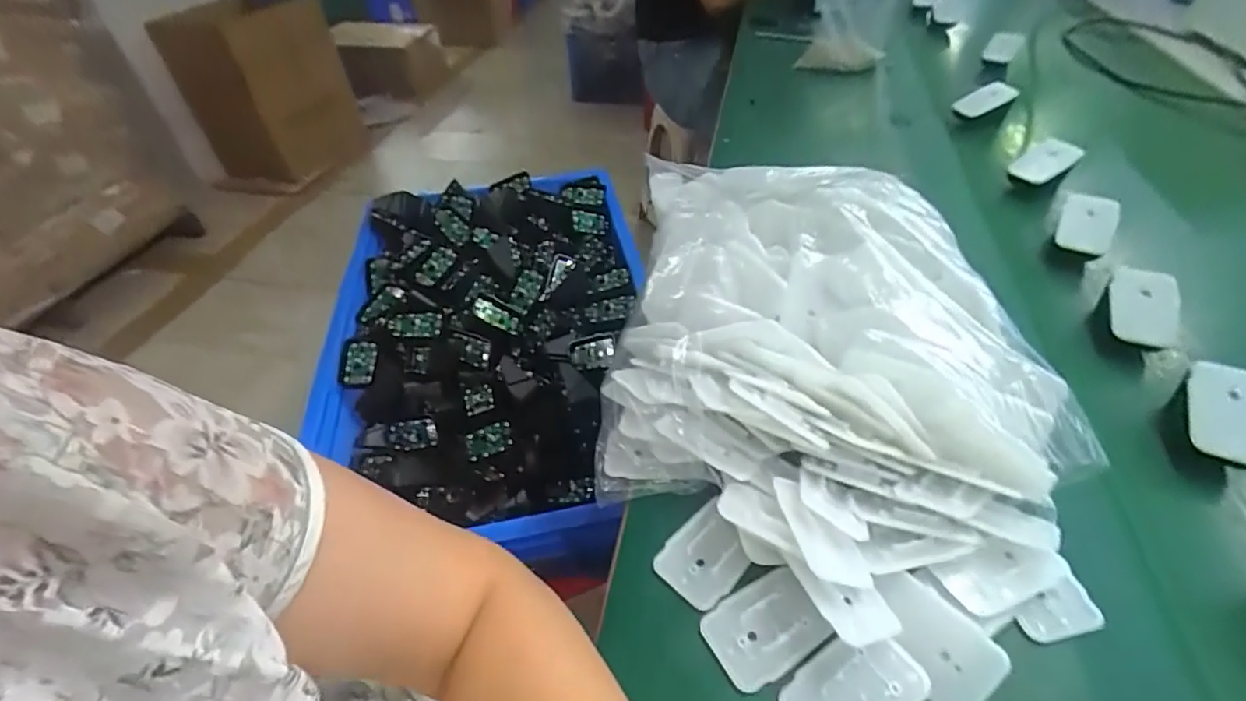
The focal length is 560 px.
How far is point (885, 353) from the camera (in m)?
0.357
